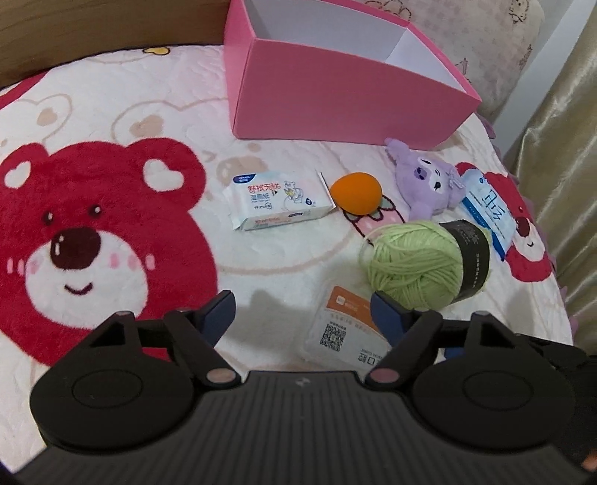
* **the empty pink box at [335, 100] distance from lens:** 0.234 m
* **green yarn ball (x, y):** [425, 261]
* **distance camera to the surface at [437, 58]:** 0.315 m
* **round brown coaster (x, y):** not found
